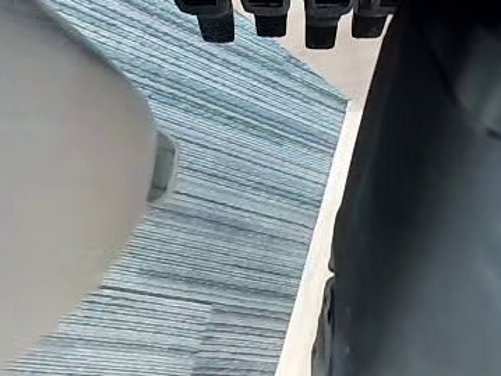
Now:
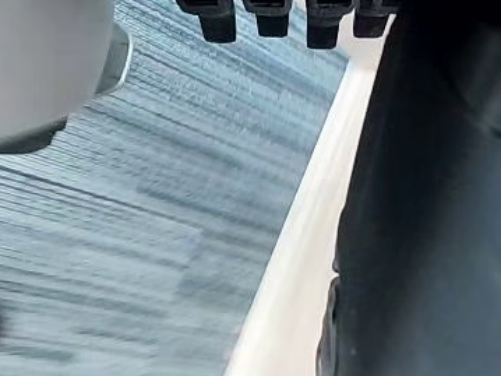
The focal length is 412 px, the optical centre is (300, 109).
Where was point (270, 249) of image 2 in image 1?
[285, 320]
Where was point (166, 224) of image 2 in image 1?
[173, 306]
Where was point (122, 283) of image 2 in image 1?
out of view
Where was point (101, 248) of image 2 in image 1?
[102, 343]
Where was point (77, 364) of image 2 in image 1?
out of view
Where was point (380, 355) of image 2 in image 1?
on the gripper
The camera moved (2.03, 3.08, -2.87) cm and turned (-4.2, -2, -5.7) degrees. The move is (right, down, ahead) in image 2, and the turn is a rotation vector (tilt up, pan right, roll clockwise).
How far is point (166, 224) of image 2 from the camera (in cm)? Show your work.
Same point in image 1: (173, 306)
Lens distortion: small
Without the rotation = (173, 306) rotated by (4.2, 2, 5.7) degrees = (175, 256)
Shift in y = 256 - 224 = 32 px
Pixels from centre = 256 - 109 = 147 px
Depth = (focal length * move down - pixels from centre * move ahead) / shift = (412 * 3.08 - 147 * (-2.87)) / 32 = (1268.96 - (-421.89)) / 32 = 1690.85 / 32 = 52.8 cm
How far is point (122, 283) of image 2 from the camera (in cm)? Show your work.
Same point in image 1: out of view, so can't triangulate
Depth by eye ≈ 51.4 cm
